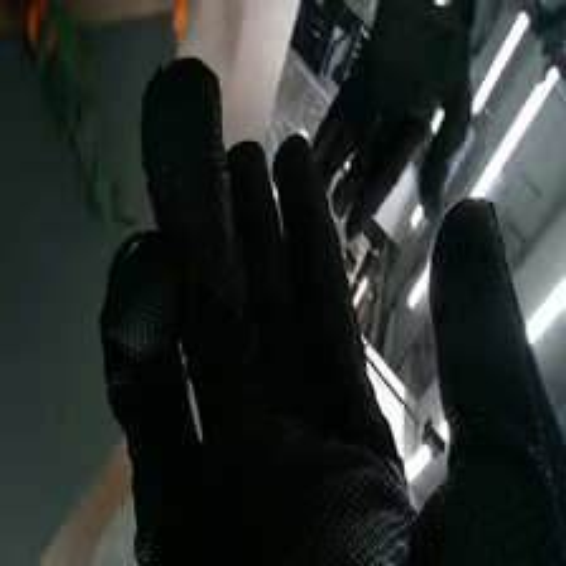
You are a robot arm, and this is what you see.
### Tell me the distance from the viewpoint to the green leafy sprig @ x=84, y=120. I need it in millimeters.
155mm

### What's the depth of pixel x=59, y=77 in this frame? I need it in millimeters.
136mm

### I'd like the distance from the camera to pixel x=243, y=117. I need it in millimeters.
341mm

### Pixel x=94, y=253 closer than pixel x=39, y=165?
no

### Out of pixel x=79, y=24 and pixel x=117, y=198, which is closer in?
pixel x=79, y=24

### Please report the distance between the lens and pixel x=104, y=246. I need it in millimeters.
196mm

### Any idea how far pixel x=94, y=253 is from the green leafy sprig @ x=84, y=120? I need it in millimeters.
55mm

